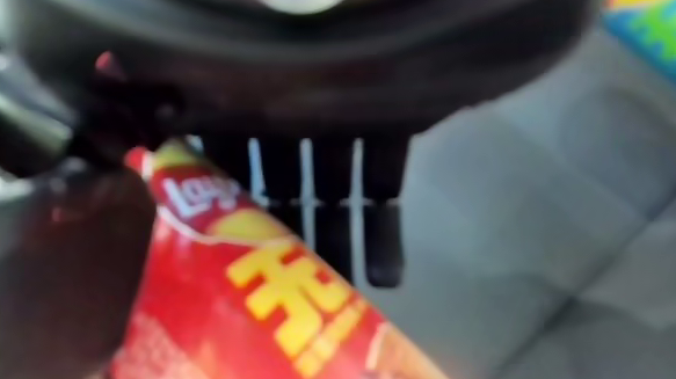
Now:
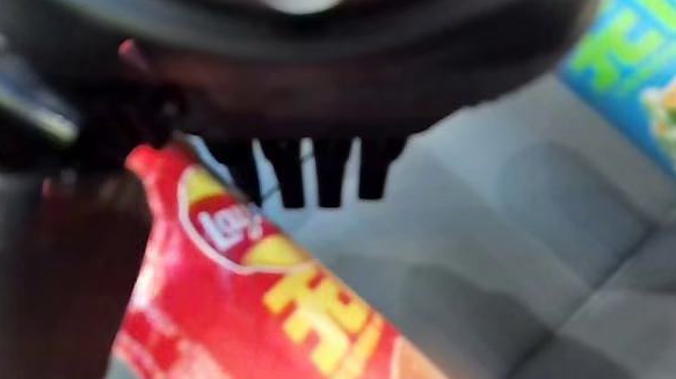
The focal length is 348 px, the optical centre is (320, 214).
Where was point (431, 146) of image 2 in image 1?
hidden
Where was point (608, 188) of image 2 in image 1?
[672, 133]
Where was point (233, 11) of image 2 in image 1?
on the gripper
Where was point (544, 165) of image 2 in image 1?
[608, 115]
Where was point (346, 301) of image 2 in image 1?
moved
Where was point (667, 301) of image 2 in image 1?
out of view
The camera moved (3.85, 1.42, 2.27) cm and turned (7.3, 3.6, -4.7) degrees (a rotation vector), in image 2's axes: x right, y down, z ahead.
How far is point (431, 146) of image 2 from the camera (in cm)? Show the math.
Same point in image 1: hidden, so can't triangulate
Depth ≈ 28.8 cm
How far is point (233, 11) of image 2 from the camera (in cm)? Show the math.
Same point in image 1: it moves with the camera, so can't triangulate
Depth ≈ 4.7 cm
